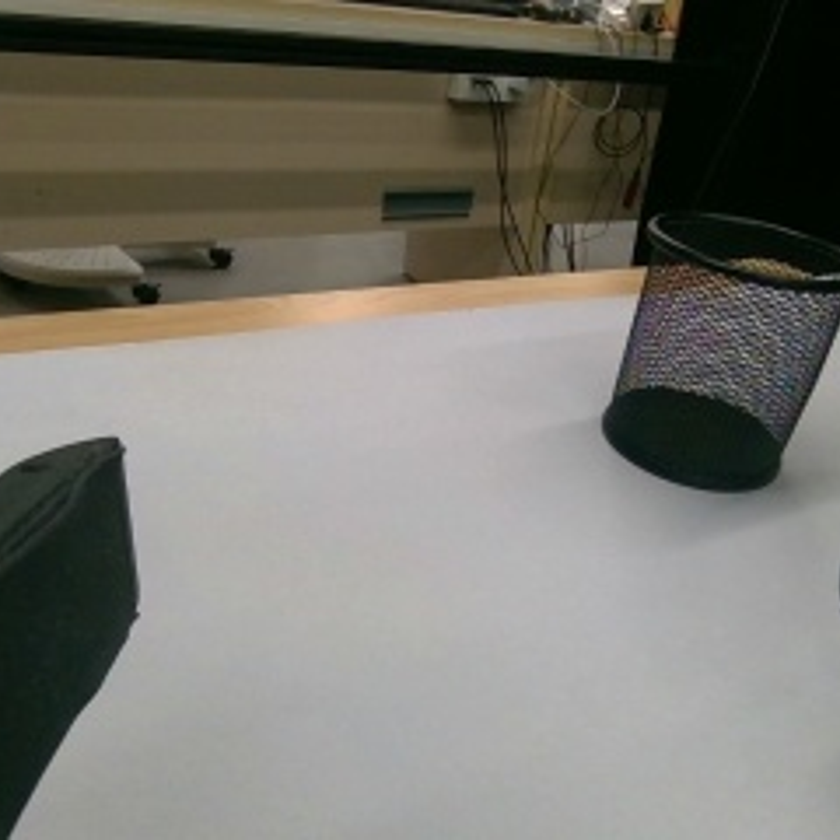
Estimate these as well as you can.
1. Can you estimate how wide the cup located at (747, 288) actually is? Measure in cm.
7.6
